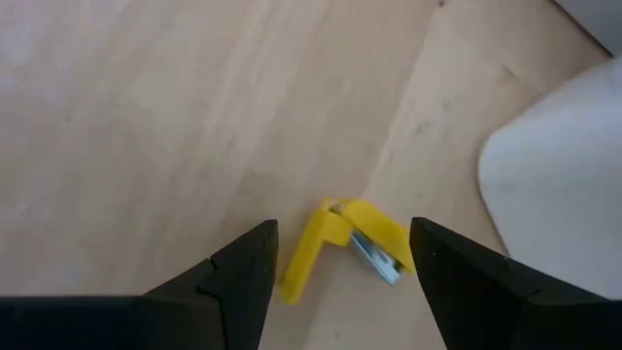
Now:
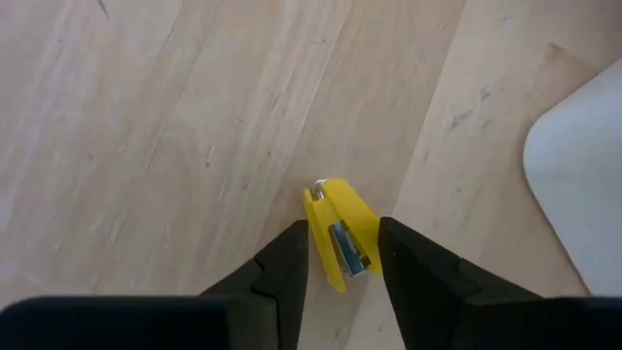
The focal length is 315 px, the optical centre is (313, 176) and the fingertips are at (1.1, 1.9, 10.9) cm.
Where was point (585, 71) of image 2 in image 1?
[530, 95]
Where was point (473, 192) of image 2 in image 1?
[433, 200]
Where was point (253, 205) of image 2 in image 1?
[212, 198]
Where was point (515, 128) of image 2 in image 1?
[471, 141]
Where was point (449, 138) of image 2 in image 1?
[413, 144]
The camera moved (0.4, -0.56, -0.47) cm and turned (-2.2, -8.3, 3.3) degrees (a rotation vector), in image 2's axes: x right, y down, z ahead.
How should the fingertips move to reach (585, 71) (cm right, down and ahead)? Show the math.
Match in image 1: (530, 95)
Lens distortion: small
Without the rotation = (530, 95) rotated by (2.2, 8.3, -3.3) degrees = (602, 56)
Shift in x = 602 − 585 = 17 px
Pixels from centre = 602 − 313 = 289 px
Depth = (focal length × move right − pixels from centre × move ahead) / shift = (315 × 0.4 − 289 × (-0.47)) / 17 = (126 − (-135.83)) / 17 = 261.83 / 17 = 15.4 cm
Right of the camera ≈ 13.5 cm
Down from the camera ≈ -5.2 cm
From the fingertips = (right, down, depth) − fingertips = (13.5, -5.2, 15.4) − (1.1, 1.9, 10.9) = (12.4, -7.1, 4.5) cm
Between the fingers? no
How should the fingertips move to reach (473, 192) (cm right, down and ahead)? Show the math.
Match in image 1: (433, 200)
Lens distortion: small
Without the rotation = (433, 200) rotated by (2.2, 8.3, -3.3) degrees = (489, 180)
Shift in x = 489 − 473 = 16 px
Pixels from centre = 489 − 313 = 176 px
Depth = (focal length × move right − pixels from centre × move ahead) / shift = (315 × 0.4 − 176 × (-0.47)) / 16 = (126 − (-82.72)) / 16 = 208.72 / 16 = 13.0 cm
Right of the camera = (x − centre x) × depth / focal length = (473 − 313) × 13.0 / 315 = 6.6 cm
Down from the camera = (y − centre y) × depth / focal length = (192 − 176) × 13.0 / 315 = 0.7 cm
From the fingertips = (right, down, depth) − fingertips = (6.6, 0.7, 13.0) − (1.1, 1.9, 10.9) = (5.5, -1.2, 2.1) cm
Between the fingers? no
